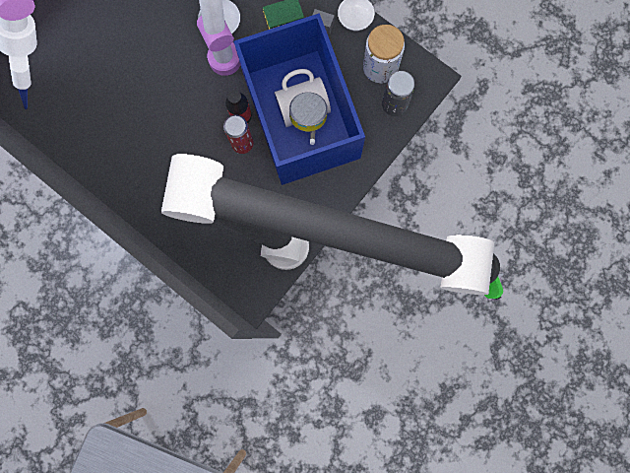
From the bowl at (355, 14), how far is the can at (308, 111)? Tell me briefly.
The estimated distance from the can at (308, 111) to the bowl at (355, 14) is 35 cm.
Could you estimate how far the bowl at (355, 14) is from the camera? Tell me briefly.
The depth of the bowl at (355, 14) is 161 cm.
Tell me the distance between pixel (380, 245) and the bottle at (238, 105). Tell me briefly.
The distance from pixel (380, 245) to the bottle at (238, 105) is 59 cm.
